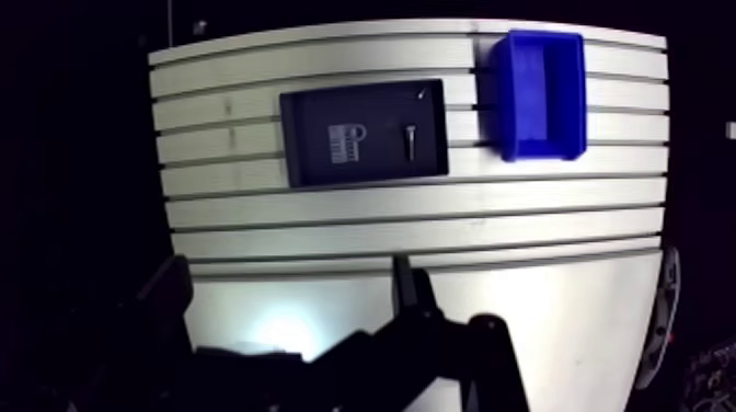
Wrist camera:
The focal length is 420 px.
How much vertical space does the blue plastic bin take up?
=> Its top is 7.3 centimeters up.
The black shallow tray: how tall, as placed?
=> It stands 3.0 centimeters high.
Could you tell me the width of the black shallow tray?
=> 12.6 centimeters wide.
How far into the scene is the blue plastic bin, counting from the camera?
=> It's about 53.2 centimeters away.
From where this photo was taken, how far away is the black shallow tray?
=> It's 54.7 centimeters away.
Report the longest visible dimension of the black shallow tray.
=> Approximately 20.7 centimeters.
